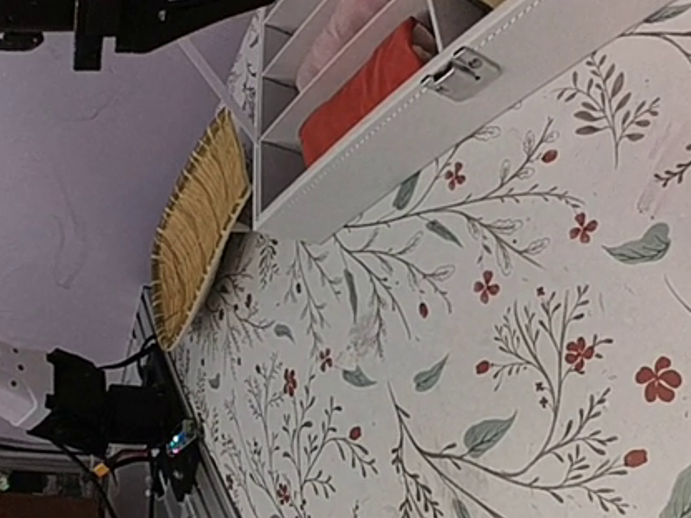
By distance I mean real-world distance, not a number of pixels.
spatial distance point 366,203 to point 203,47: 42.1 cm
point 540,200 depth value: 23.1 cm
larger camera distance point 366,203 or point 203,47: point 203,47
